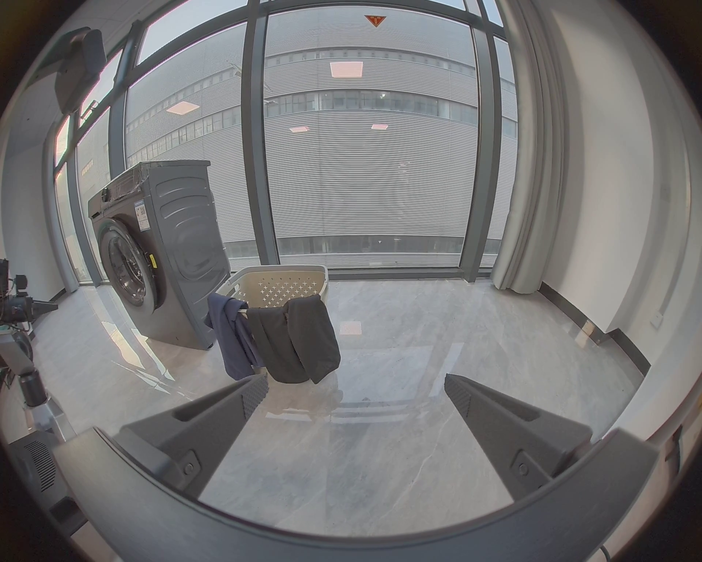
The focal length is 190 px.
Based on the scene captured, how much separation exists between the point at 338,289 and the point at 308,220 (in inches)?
20.36

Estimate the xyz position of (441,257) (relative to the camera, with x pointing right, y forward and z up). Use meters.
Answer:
(0.707, 1.397, 0.186)

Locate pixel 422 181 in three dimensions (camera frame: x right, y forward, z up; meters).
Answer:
(0.471, 1.135, 0.659)

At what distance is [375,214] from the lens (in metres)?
1.242

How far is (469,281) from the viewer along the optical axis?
1.313 m

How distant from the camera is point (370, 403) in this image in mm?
581

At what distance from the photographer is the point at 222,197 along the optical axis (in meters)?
1.127

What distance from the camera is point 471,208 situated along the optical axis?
1202 mm

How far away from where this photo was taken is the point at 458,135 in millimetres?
973

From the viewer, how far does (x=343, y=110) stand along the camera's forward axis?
36.14 inches

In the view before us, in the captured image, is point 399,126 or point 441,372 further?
point 399,126

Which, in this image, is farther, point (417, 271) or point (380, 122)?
point (417, 271)

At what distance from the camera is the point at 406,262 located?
141.6cm

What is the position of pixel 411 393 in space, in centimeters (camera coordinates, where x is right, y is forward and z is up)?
(21.7, 60.8, -40.6)

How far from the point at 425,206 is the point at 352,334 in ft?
3.209

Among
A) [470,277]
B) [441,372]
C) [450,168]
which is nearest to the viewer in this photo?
[441,372]

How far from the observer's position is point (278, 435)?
1.550 ft

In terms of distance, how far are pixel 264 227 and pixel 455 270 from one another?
1426mm

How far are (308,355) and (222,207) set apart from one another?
1.265 meters

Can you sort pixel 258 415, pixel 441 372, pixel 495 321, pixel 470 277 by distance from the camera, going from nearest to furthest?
pixel 258 415 < pixel 441 372 < pixel 495 321 < pixel 470 277

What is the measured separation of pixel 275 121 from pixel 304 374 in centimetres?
139.7

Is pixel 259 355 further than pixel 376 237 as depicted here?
No

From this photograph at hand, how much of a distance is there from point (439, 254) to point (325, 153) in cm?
108.5
